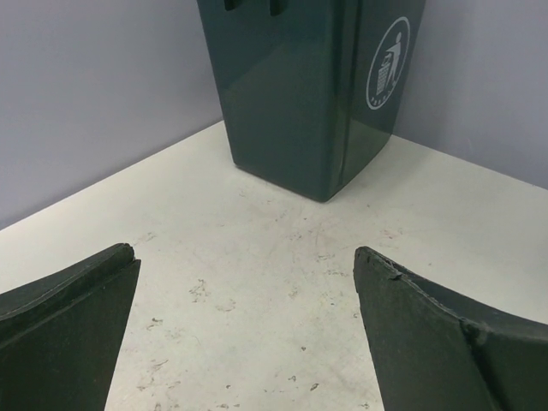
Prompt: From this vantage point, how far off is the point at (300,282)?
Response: The depth is 498 mm.

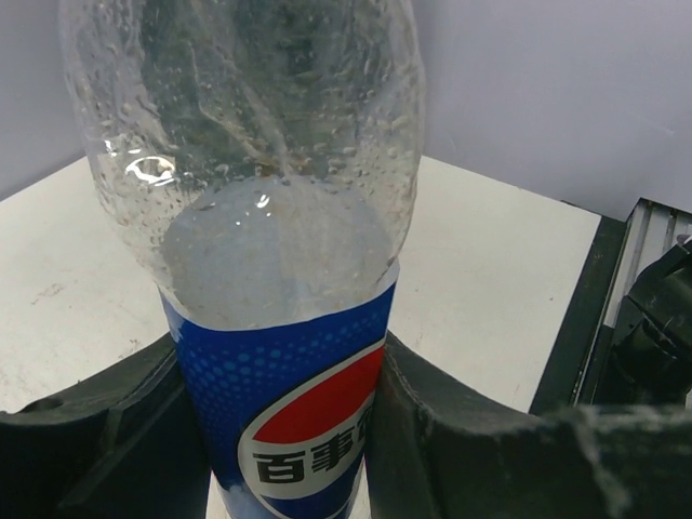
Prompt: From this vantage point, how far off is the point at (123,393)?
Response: The depth is 77 mm.

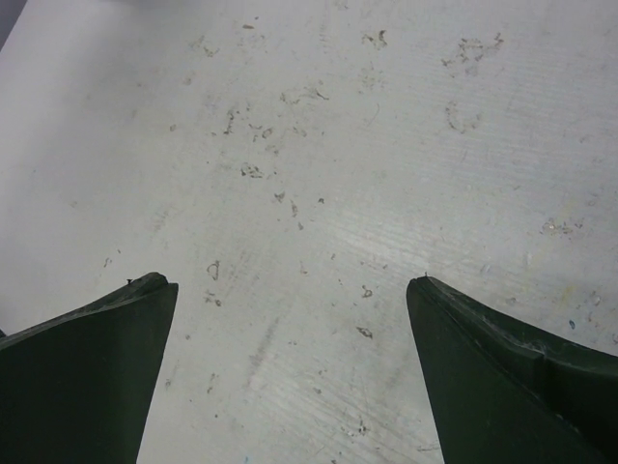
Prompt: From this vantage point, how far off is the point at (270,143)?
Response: The depth is 319 mm.

